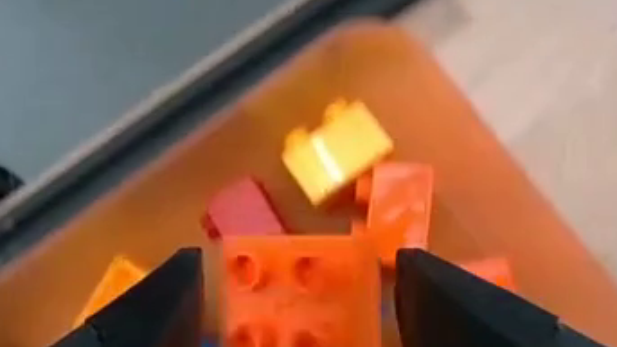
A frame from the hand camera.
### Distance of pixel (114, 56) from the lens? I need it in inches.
The estimated depth of pixel (114, 56) from the camera is 43.4 inches.

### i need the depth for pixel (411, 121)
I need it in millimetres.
Pixel (411, 121) lies at roughly 187 millimetres from the camera.

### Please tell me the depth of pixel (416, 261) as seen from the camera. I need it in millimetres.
Pixel (416, 261) appears at a camera distance of 99 millimetres.

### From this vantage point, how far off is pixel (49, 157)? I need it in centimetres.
From the lens, pixel (49, 157) is about 108.6 centimetres away.

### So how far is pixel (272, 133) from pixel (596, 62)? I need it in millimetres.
Going straight from pixel (272, 133) to pixel (596, 62) covers 123 millimetres.

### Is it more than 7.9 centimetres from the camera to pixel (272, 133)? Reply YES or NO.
YES

